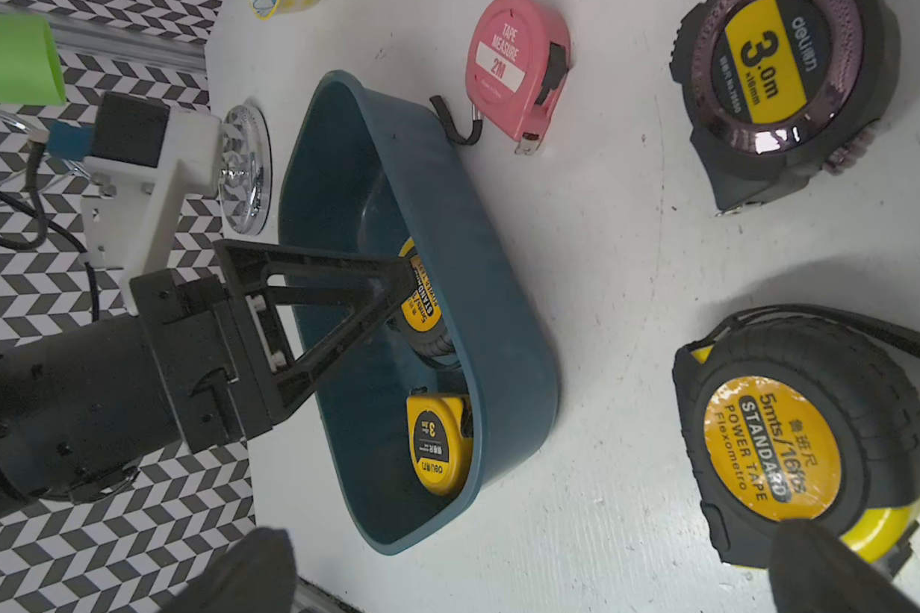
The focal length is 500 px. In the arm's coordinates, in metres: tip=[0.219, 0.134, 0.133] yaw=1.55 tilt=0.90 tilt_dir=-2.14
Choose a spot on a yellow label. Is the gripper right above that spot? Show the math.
Yellow label: at (773, 448)
Spot straight below the gripper: (722, 418)
Gap right in the image ≈ 0.015 m
Gap up in the image ≈ -0.005 m
Image right, in the arm's axes = (cos(yaw), sin(yaw)) = (cos(1.55), sin(1.55)) = (0.021, 1.000)
Image up, in the arm's axes = (-sin(yaw), cos(yaw)) = (-1.000, 0.021)
Move = gap right × image right + gap up × image up = 0.015 × (0.021, 1.000) + (-0.005) × (-1.000, 0.021) = (0.005, 0.015) m
Target = tip + move = (0.219, 0.134) + (0.005, 0.015) = (0.224, 0.149) m
Distance to move = √(0.005² + 0.015²) = 0.016 m
Lined up (within 0.02 m)? 0.016 < 0.02, so yes
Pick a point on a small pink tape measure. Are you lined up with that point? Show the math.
Small pink tape measure: at (519, 53)
Spot straight below the gripper: (722, 418)
Gap right in the image ≈ -0.101 m
Gap up in the image ≈ 0.130 m
Image right, in the arm's axes = (cos(yaw), sin(yaw)) = (cos(1.55), sin(1.55)) = (0.021, 1.000)
Image up, in the arm's axes = (-sin(yaw), cos(yaw)) = (-1.000, 0.021)
Move = gap right × image right + gap up × image up = -0.101 × (0.021, 1.000) + 0.130 × (-1.000, 0.021) = (-0.132, -0.098) m
Target = tip + move = (0.219, 0.134) + (-0.132, -0.098) = (0.087, 0.036) m
Distance to move = √((-0.132)² + (-0.098)²) = 0.164 m
Lined up (within 0.02 m)? 0.164 ≥ 0.02, so no
